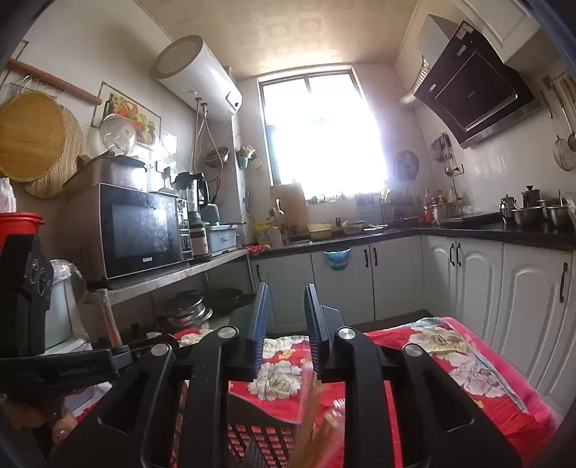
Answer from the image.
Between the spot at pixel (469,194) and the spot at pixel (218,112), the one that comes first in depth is the spot at pixel (469,194).
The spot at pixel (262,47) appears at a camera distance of 1.59 m.
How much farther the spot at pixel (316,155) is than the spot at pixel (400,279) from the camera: 0.69 m.
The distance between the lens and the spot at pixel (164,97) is 1.19 m.
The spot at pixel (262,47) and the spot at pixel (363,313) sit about 2.57 m from each other.
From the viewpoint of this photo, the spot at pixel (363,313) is 1.47 m away.
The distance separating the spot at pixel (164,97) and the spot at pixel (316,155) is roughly 1.51 m.
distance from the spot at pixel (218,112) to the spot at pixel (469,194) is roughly 2.20 m
